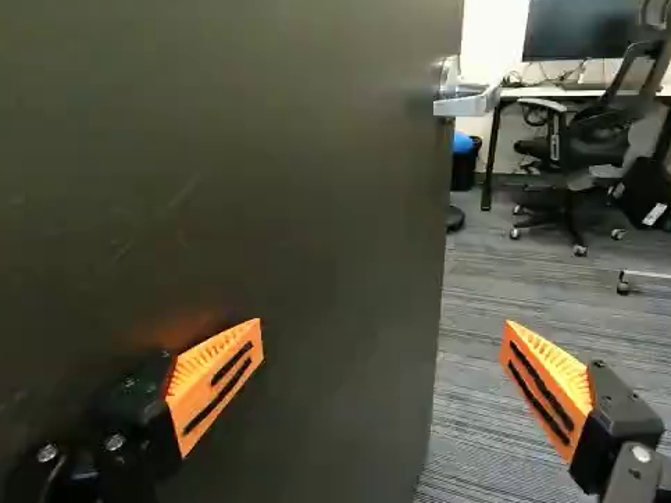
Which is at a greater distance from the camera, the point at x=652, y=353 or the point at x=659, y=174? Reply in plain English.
the point at x=659, y=174

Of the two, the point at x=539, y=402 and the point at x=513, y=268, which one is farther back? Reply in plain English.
The point at x=513, y=268, it's more distant.

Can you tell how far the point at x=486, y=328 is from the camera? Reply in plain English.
Maybe 4.6 ft.

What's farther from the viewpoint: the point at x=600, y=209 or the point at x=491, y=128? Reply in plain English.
the point at x=491, y=128

